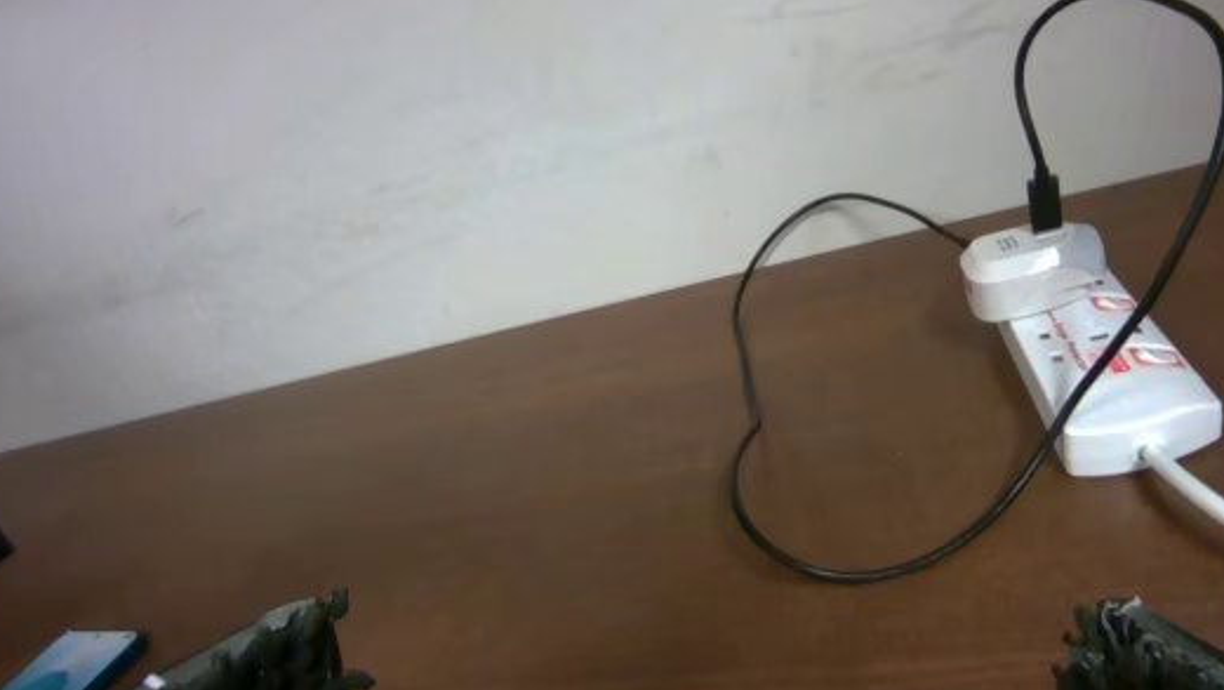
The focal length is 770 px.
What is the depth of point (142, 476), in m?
0.64
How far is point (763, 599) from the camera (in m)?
0.32
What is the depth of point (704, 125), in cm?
56.4
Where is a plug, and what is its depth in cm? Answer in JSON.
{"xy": [1029, 269], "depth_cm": 38.6}
